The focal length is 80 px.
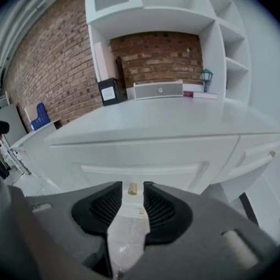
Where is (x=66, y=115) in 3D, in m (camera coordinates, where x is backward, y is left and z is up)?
(-0.747, 0.869, 0.293)

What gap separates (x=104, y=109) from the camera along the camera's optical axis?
0.978 feet

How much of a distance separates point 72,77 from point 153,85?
80.9 cm

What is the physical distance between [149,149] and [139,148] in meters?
0.014

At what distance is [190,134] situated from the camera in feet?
0.311

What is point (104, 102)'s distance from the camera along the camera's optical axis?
0.378 metres

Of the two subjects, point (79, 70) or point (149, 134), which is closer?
point (149, 134)

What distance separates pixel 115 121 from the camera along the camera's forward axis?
0.132 meters

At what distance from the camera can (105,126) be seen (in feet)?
0.381

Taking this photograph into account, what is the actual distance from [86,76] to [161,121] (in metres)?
0.870

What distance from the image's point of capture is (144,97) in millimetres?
380

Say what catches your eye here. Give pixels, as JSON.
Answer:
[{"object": "drawer knob", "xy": [132, 189]}]

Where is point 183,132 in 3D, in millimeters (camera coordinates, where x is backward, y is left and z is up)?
(-94, -53, 9)

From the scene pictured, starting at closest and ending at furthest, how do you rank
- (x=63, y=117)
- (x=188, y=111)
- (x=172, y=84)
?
1. (x=188, y=111)
2. (x=172, y=84)
3. (x=63, y=117)

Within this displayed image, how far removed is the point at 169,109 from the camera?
0.164m

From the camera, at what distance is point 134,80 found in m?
0.589

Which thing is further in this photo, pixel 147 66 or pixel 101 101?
pixel 101 101

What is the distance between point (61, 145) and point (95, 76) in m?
0.755
